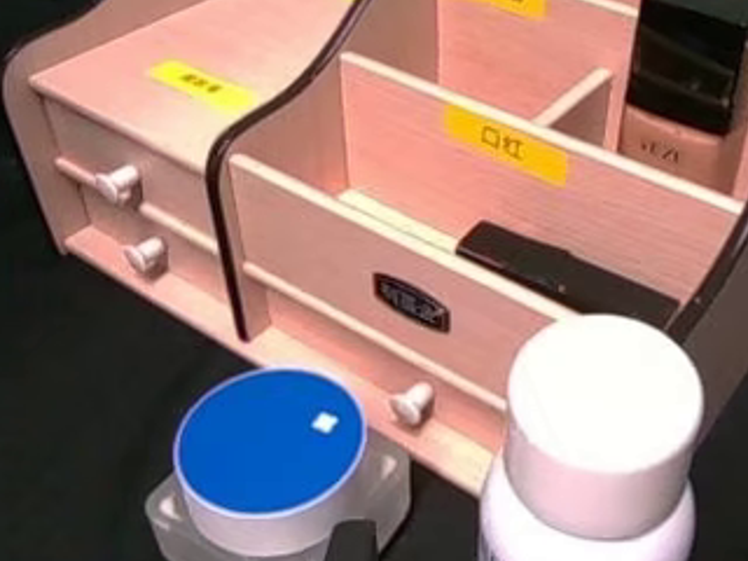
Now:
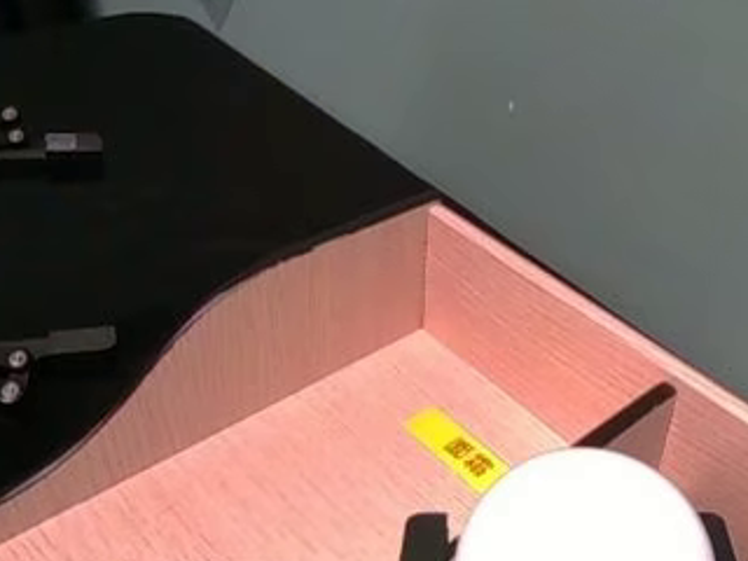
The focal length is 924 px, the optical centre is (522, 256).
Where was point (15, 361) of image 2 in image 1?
out of view
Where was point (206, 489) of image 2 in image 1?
[204, 25]
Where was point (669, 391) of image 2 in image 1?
out of view
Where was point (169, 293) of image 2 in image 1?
hidden
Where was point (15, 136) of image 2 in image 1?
out of view
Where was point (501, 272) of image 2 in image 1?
out of view
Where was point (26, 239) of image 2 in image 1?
out of view
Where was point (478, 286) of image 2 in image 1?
out of view
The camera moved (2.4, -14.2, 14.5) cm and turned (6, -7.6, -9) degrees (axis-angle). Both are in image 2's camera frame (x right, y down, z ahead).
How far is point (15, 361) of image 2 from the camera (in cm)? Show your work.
Same point in image 1: out of view, so can't triangulate
Depth by eye ≈ 26.4 cm
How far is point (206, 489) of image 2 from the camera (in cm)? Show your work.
Same point in image 1: (204, 25)
Lens distortion: small
Corrected for the turn = (204, 25) rotated by (-6, 7.6, 9) degrees = (371, 96)
Disparity in y = 96 − 489 = -393 px
Pixels from centre = 96 − 256 = -160 px
Depth = (focal length × move down − pixels from centre × move ahead) / disparity = (924 × (-14.2) − (-160) × 14.5) / (-393) = (-13120.8 − (-2320)) / (-393) = -10800.8 / (-393) = 27.5 cm
